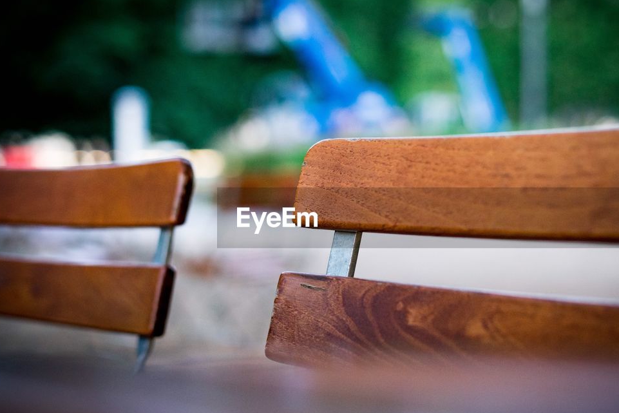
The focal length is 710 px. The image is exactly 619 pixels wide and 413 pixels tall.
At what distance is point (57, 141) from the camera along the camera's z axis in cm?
1812

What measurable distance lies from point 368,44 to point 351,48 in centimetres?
129

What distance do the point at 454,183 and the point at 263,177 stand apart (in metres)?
4.85

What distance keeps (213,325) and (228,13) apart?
17006mm

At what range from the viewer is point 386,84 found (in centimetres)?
2195

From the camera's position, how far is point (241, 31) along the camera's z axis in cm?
1953

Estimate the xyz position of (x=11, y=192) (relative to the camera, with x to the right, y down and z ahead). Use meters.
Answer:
(-0.58, -0.03, 1.41)

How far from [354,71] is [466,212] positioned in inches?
538

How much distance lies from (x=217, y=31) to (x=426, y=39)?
6.70 m

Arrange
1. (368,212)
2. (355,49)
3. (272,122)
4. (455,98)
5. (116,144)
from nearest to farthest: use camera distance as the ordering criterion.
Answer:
(368,212), (272,122), (116,144), (355,49), (455,98)

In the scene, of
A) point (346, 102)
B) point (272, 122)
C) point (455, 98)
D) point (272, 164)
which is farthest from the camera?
point (455, 98)

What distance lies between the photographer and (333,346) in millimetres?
841

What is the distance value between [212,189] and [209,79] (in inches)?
514

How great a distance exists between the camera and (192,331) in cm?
317

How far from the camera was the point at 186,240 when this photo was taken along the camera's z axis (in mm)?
5252

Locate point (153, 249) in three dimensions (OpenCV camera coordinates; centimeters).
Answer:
(-105, 29, 486)

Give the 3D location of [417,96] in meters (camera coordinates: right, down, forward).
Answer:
(3.49, -3.53, 22.94)

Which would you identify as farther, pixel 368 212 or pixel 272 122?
pixel 272 122

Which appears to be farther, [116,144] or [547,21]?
[547,21]

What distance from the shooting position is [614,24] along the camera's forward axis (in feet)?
70.7

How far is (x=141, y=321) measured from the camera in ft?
3.56

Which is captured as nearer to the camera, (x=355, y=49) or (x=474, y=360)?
(x=474, y=360)

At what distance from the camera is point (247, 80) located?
19.4m
